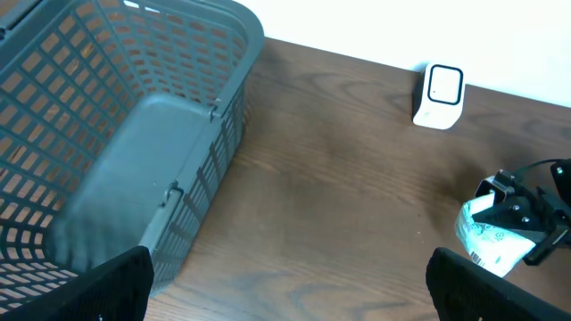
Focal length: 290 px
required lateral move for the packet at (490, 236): Right.
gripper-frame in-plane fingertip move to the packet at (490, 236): 27.8 cm to the right, 19.4 cm down.
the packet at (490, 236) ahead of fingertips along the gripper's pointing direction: 23.6 cm.
